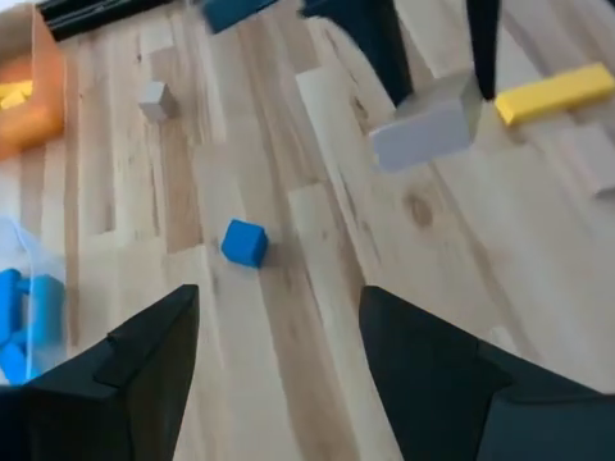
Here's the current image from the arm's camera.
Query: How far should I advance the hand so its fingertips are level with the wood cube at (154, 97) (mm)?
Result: Around 384 millimetres to go.
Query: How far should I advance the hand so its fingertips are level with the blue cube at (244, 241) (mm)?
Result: Around 241 millimetres to go.
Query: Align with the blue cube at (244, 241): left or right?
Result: left
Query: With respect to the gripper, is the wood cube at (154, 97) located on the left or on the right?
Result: My answer: left.
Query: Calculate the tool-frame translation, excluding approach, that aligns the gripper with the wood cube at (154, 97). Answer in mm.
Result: It's 116 millimetres left and 41 millimetres up.
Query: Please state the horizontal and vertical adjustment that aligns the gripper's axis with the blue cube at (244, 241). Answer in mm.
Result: The gripper should go 15 millimetres left and 74 millimetres down.
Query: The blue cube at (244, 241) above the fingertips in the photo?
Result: Yes.
